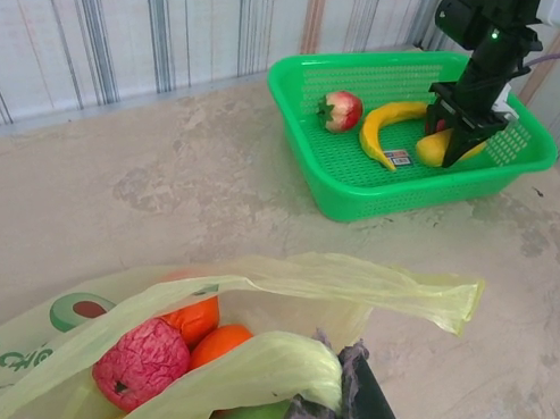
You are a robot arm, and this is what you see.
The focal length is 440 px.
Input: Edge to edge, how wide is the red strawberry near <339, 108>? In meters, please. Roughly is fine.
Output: 0.07 m
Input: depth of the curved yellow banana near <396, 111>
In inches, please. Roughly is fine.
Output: 28 in
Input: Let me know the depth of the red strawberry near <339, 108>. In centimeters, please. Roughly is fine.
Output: 64 cm
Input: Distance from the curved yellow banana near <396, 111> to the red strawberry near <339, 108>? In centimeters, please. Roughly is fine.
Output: 11 cm
